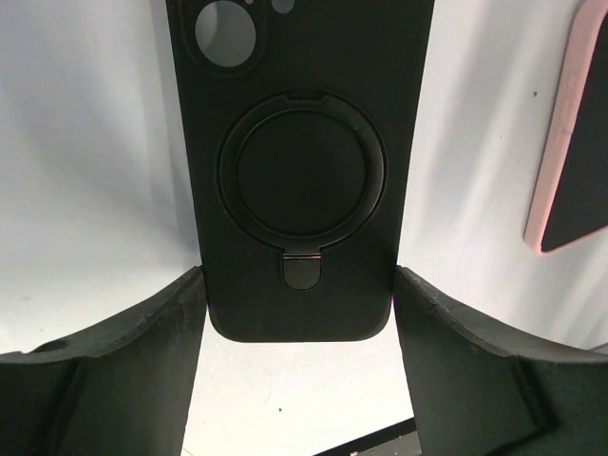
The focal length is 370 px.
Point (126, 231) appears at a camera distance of 13.9 centimetres.
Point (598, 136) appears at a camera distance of 19.1 centimetres.
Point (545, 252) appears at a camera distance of 23.5 centimetres.
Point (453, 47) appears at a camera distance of 14.6 centimetres.
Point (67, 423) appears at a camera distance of 6.0 centimetres.
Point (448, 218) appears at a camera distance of 19.8 centimetres.
